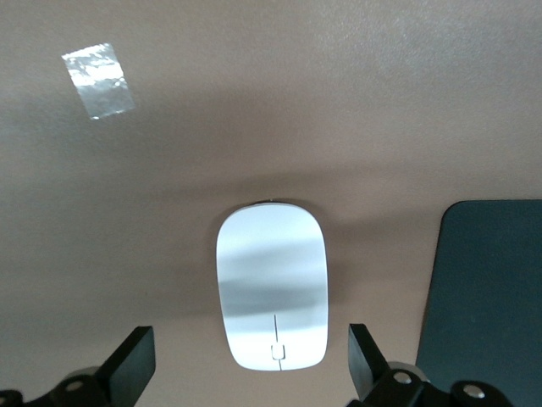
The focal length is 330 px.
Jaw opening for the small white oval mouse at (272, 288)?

60 millimeters.

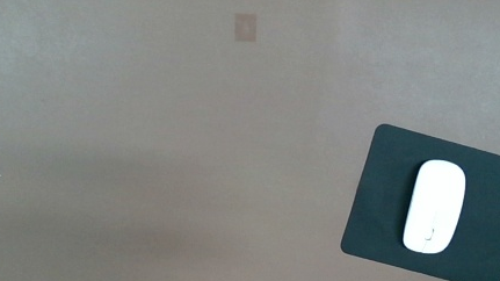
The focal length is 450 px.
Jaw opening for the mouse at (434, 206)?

59 millimeters.

